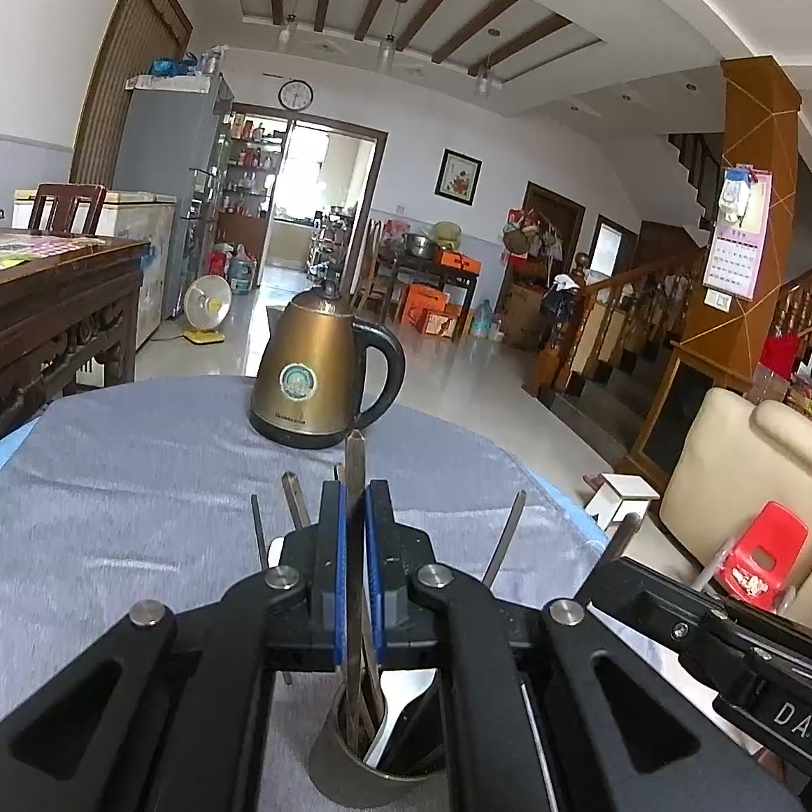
Edge to edge, how wide is the brass kettle? 20 cm
For my depth test, please say which of the dark carved sideboard and the grey cloth is the farther object. the dark carved sideboard
dist the grey cloth at x=124, y=501 to the brass kettle at x=307, y=396? 28 cm
